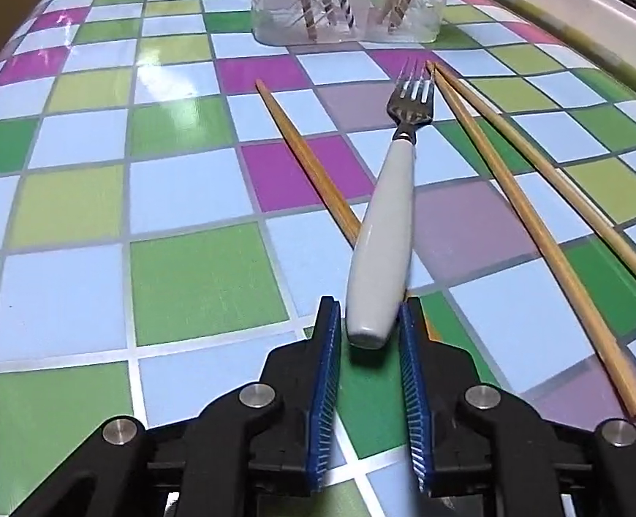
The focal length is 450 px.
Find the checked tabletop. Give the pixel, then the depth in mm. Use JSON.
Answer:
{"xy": [79, 262], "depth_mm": 143}

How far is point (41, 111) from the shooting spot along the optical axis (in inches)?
7.93

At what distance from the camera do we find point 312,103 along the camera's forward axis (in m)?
0.23

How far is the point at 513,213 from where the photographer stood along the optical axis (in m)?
0.18

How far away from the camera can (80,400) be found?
0.11 meters

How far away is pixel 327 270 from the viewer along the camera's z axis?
0.15 meters

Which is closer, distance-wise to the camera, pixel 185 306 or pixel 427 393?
pixel 427 393

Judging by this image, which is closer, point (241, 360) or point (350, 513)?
point (350, 513)

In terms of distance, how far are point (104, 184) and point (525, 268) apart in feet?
0.56

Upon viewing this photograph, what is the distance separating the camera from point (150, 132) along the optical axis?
199 millimetres

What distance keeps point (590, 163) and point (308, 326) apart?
0.594ft

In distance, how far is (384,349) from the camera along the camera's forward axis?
5.23 inches

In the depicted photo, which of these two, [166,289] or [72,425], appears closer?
[72,425]

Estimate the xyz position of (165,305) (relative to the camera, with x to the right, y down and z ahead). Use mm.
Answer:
(-48, 16, 137)

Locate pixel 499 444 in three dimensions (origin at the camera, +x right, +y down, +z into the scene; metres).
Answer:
(0.029, 0.032, 0.067)

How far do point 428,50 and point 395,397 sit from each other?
26.0 centimetres

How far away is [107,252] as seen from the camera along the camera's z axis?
5.82 inches

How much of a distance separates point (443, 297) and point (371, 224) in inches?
1.37

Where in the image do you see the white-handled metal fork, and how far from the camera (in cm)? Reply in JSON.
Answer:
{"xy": [381, 249], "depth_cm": 14.4}
